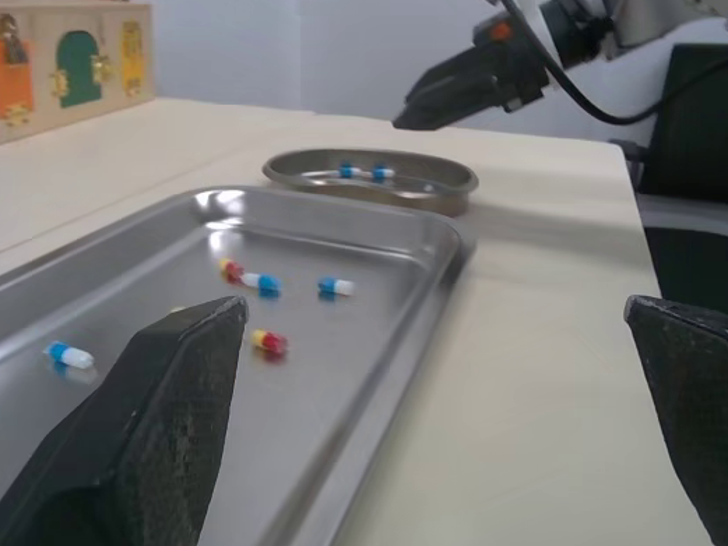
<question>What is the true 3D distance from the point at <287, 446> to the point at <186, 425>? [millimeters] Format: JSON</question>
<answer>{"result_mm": 141}</answer>
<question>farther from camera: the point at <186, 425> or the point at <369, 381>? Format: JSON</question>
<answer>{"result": "point at <369, 381>"}</answer>
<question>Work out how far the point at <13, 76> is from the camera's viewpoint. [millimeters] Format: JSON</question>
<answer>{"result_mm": 571}</answer>
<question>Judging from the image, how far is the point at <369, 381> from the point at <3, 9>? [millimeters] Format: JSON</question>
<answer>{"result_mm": 558}</answer>
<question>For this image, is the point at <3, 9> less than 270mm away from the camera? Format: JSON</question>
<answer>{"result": false}</answer>
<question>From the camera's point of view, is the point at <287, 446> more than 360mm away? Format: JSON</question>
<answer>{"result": false}</answer>
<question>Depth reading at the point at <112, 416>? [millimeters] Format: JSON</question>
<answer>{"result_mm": 62}</answer>
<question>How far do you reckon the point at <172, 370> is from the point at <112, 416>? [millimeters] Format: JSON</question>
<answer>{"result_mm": 9}</answer>
